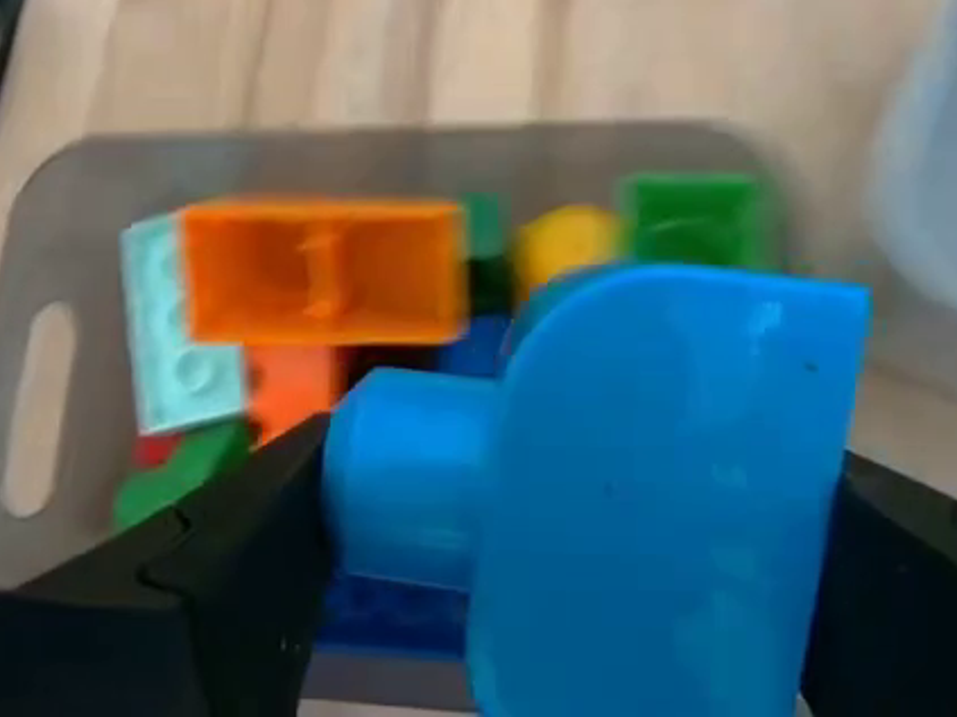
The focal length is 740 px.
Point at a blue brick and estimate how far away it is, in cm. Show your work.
Location: (188, 374)
Endpoints: (171, 215), (194, 424)
Size in pixels = √((194 - 171)² + (424 - 215)²) = 210 px
Actual size ≈ 6.1 cm
Distance = focal length × actual size / size in pixels = 740 × 6.1 / 210 = 21.5 cm
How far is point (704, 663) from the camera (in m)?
0.079
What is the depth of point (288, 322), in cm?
17.7
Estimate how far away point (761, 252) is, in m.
0.167
